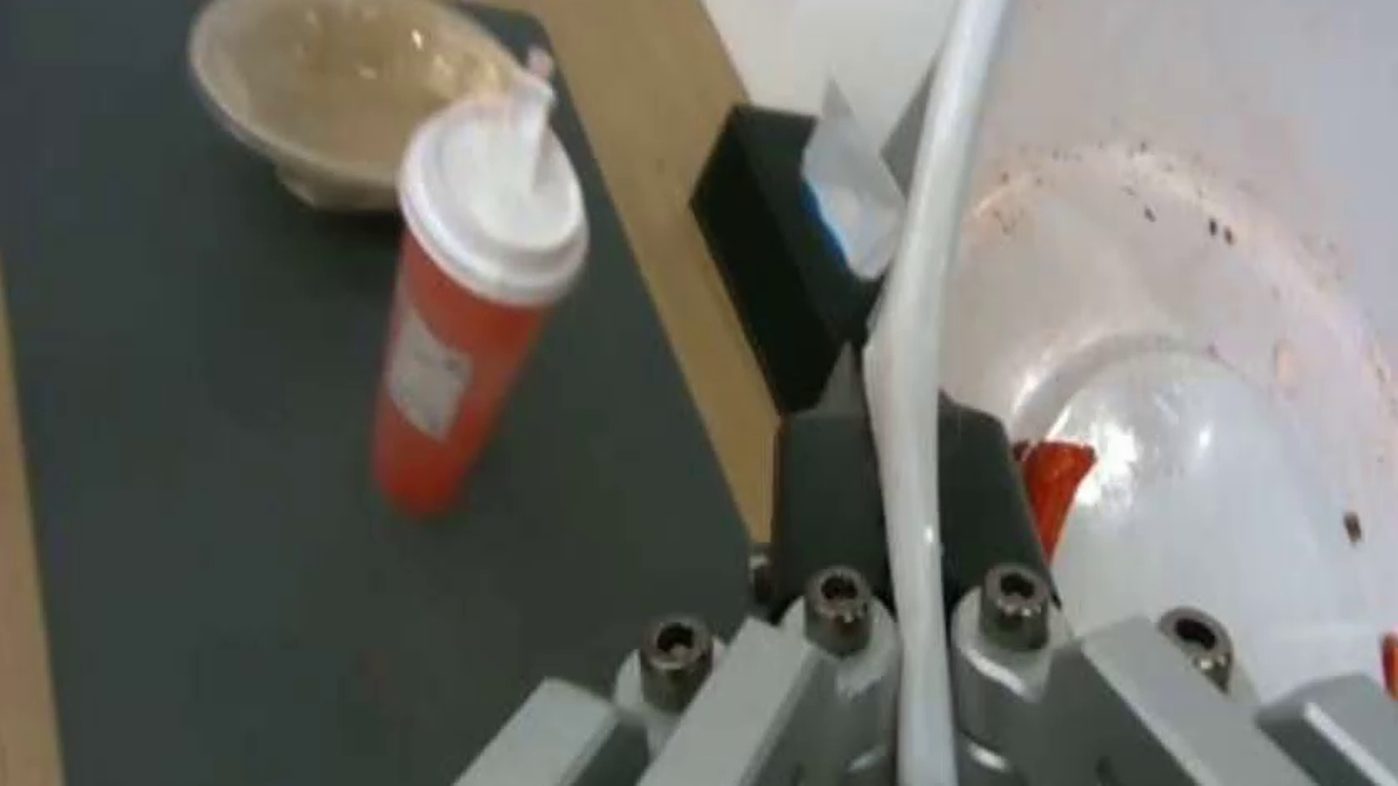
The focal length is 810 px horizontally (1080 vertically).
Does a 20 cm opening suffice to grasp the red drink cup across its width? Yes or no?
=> yes
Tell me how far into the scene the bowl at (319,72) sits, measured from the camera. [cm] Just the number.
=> 56.2
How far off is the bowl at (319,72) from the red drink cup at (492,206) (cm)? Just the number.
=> 27.9
